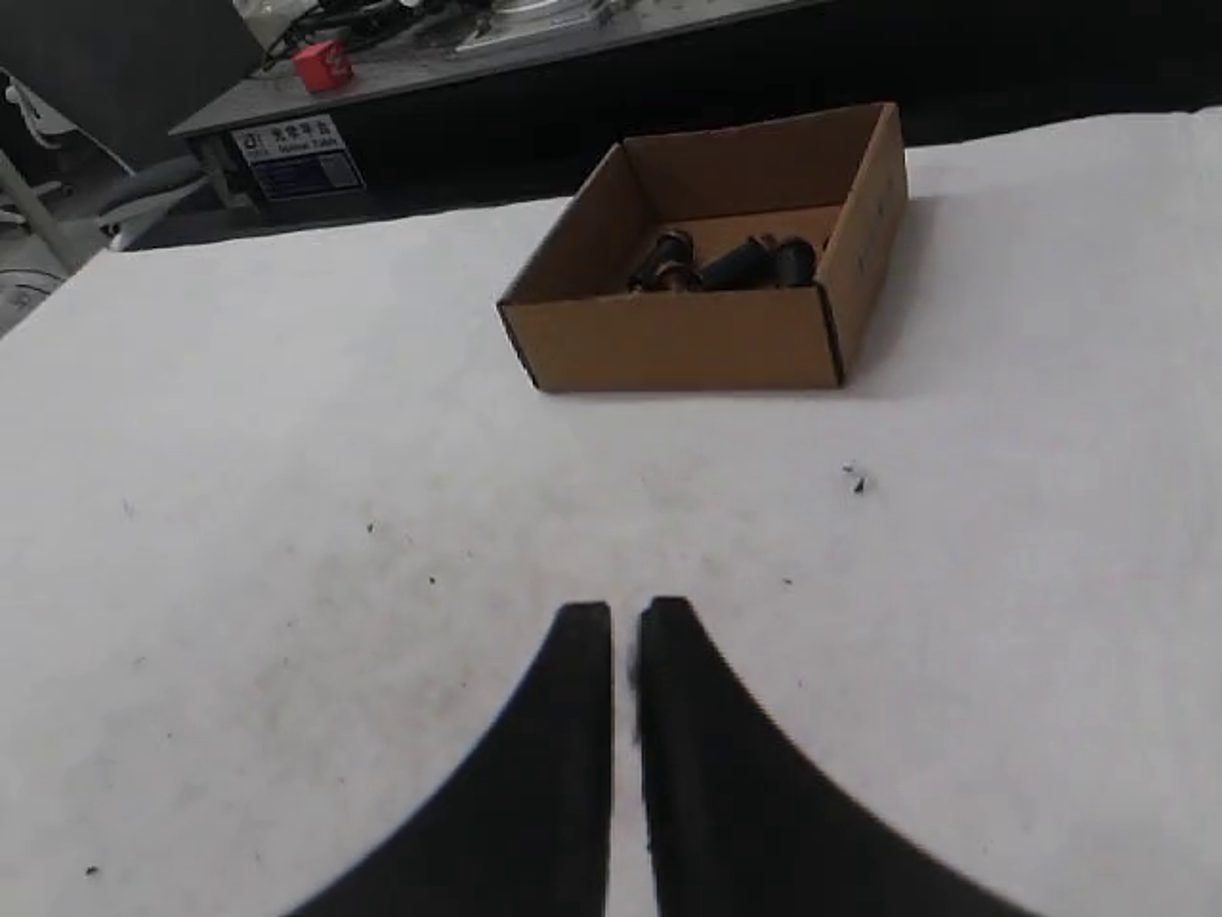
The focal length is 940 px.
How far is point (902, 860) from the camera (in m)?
0.070
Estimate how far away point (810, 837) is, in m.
0.073
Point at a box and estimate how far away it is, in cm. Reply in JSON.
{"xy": [678, 348], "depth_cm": 40.0}
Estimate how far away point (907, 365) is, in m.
0.385
